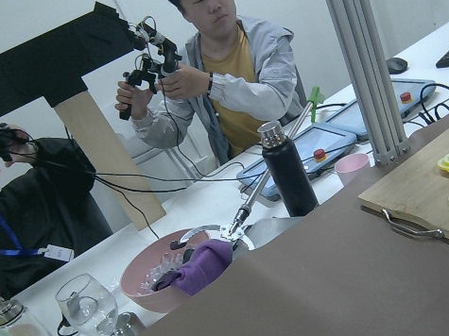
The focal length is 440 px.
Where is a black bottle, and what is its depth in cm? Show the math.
Pixel: (281, 155)
Edges: (271, 175), (301, 161)
Span in pixels = √((301 − 271)² + (175 − 161)²) = 33 px
Real span ≈ 6.8 cm
Depth = focal length × real span / span in pixels = 440 × 6.8 / 33 = 90.7 cm
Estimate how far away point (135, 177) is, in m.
1.206
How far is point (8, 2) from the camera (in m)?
2.005
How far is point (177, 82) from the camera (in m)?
1.243
